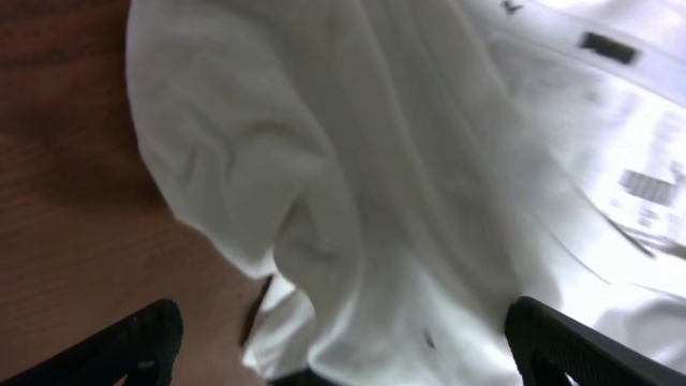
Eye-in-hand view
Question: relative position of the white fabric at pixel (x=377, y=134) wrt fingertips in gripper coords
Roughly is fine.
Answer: right by 0 inches, up by 1 inch and forward by 2 inches

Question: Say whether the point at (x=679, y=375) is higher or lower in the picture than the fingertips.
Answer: lower

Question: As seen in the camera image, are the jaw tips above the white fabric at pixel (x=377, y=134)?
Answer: no

